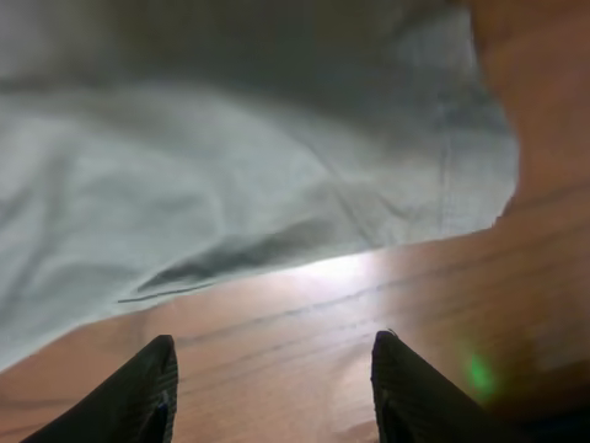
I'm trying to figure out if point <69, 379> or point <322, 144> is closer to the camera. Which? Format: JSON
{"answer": "point <322, 144>"}

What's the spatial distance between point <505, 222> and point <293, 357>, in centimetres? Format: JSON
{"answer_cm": 11.5}

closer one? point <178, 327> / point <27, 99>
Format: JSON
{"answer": "point <27, 99>"}

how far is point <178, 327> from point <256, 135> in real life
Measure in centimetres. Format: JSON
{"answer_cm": 10.1}

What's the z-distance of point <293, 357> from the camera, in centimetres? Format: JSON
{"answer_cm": 20.0}

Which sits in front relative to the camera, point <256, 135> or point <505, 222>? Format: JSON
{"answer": "point <256, 135>"}

